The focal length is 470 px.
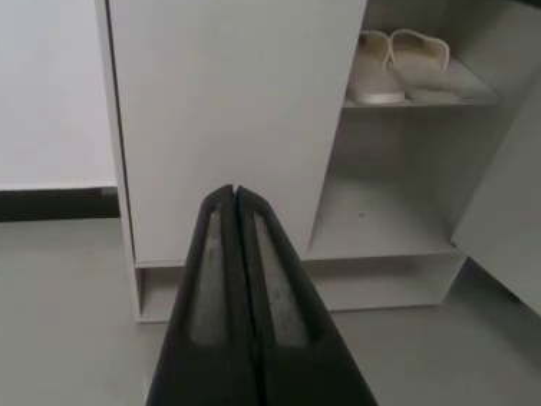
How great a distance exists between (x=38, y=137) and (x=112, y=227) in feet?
0.68

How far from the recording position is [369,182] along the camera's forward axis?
0.83 meters

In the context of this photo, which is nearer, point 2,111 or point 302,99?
point 302,99

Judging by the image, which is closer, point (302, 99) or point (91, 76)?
point (302, 99)

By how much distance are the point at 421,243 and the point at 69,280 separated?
562mm

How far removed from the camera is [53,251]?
31.01 inches

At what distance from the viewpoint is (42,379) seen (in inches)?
24.34

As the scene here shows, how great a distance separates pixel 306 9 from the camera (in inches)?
17.49

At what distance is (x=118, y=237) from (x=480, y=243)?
58.0 cm

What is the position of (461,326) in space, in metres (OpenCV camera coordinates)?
(0.301, 0.199, 0.798)

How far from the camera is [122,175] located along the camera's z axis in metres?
0.50

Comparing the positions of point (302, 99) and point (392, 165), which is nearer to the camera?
point (302, 99)

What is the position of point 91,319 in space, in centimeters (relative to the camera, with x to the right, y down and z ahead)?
(-28.3, 18.4, 70.5)

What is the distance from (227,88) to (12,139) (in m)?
0.47

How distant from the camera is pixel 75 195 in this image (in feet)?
2.71

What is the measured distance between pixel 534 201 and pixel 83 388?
24.86 inches

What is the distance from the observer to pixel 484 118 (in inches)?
27.13

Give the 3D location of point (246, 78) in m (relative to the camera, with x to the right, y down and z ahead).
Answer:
(-0.025, -0.123, 0.470)

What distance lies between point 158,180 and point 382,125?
492 mm

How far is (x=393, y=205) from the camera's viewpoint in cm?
79.2

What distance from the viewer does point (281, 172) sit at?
0.56 meters
